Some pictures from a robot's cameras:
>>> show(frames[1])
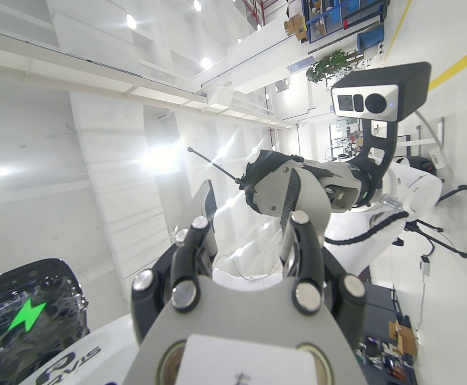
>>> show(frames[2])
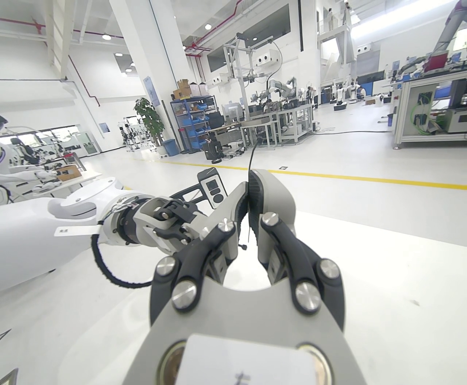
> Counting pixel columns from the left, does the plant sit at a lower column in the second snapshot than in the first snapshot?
yes
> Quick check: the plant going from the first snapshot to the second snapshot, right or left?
left
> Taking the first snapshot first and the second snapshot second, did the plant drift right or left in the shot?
left
